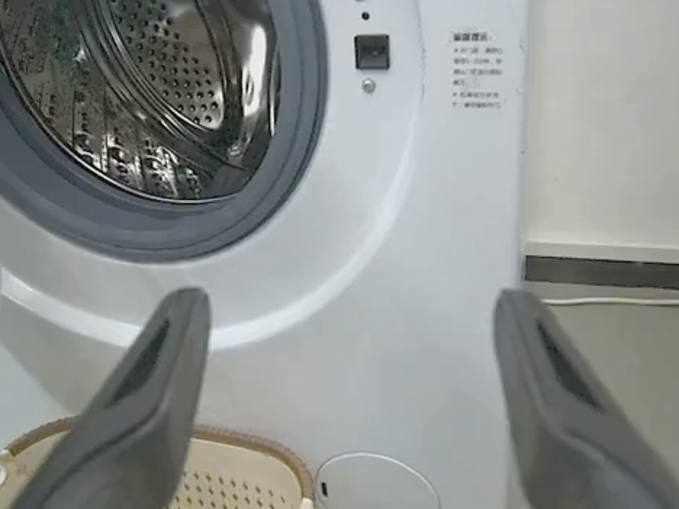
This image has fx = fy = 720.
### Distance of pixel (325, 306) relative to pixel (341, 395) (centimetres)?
8.7 centimetres.

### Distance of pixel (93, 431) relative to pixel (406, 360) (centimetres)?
47.8 centimetres.

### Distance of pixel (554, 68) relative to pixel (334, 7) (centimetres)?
57.5 centimetres.

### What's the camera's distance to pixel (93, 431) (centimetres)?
8.5 centimetres.

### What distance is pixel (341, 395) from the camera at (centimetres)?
58.8 centimetres.

